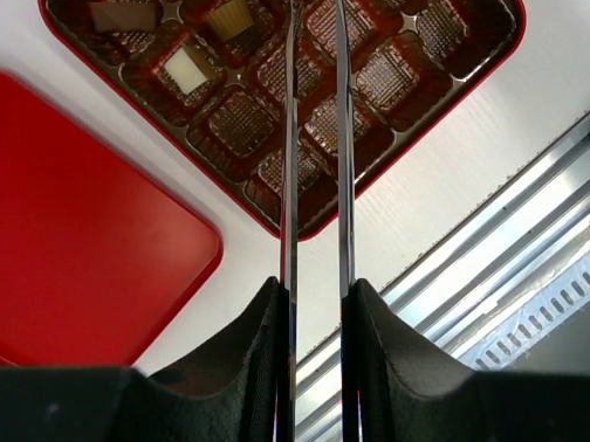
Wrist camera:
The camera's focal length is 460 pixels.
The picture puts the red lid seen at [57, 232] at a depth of 31.7cm.
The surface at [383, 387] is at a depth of 6.3cm.
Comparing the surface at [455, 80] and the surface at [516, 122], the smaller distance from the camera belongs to the surface at [455, 80].
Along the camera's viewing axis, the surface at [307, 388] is 37.0cm out.
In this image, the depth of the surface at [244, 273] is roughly 33.4cm.
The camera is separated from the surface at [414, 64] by 27.3cm.
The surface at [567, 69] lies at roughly 29.7cm from the camera.
